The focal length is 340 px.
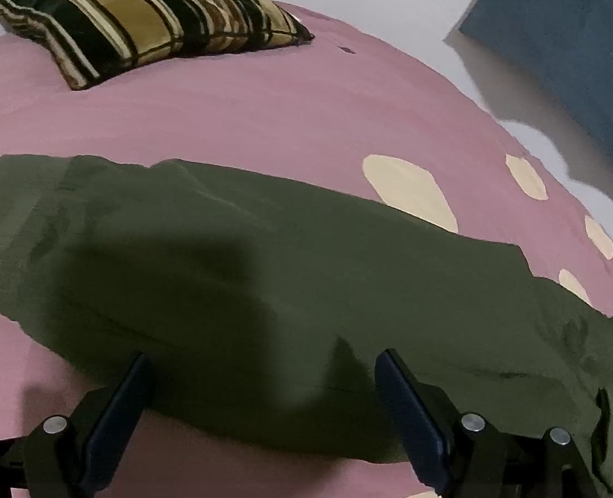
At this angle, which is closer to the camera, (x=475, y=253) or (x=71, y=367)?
(x=71, y=367)

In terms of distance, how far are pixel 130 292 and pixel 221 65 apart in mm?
302

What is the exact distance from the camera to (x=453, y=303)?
0.642 feet

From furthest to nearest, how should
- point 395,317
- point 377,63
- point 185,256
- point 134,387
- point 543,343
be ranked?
point 377,63
point 543,343
point 395,317
point 185,256
point 134,387

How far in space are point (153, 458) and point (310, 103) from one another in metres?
0.33

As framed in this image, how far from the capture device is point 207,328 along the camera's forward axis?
128 millimetres

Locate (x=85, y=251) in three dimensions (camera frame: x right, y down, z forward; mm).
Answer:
(-94, 0, 122)

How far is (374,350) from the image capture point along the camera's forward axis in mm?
153

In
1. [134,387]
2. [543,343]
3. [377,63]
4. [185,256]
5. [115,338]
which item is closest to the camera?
[134,387]

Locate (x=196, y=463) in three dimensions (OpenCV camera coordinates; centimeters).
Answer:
(-3.8, 7.8, 10.0)

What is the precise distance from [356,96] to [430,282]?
0.895ft

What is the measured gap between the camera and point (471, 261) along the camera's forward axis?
0.757 ft

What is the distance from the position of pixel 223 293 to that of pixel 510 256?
0.24 m

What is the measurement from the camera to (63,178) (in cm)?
14.3

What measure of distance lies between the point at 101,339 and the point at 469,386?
18.3 centimetres

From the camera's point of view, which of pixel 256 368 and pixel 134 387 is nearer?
pixel 134 387

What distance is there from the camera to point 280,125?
0.28m

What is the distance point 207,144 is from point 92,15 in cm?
22.2

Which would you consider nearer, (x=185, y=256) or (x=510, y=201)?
(x=185, y=256)

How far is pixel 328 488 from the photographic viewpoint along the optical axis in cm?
11.1

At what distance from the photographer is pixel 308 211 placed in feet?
0.64

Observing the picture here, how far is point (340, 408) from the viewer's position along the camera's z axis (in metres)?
0.13

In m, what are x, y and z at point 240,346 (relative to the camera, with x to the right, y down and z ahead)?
(-0.026, 0.039, 0.129)
